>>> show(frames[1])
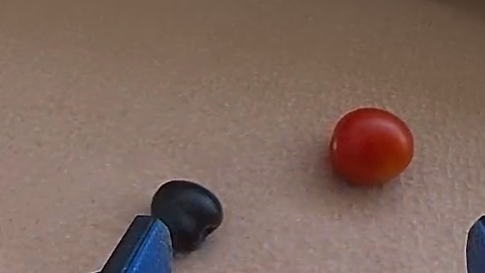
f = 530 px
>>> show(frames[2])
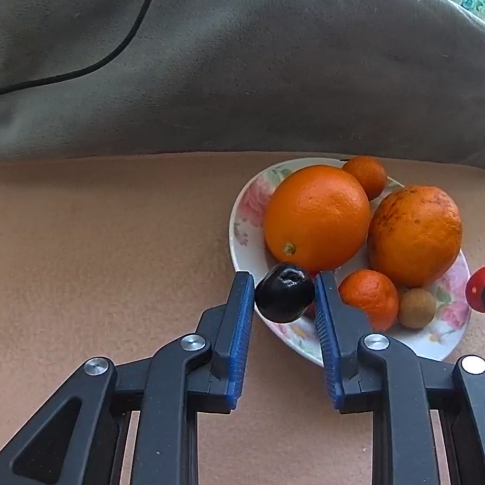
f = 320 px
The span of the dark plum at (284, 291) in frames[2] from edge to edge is 1.0 inches.
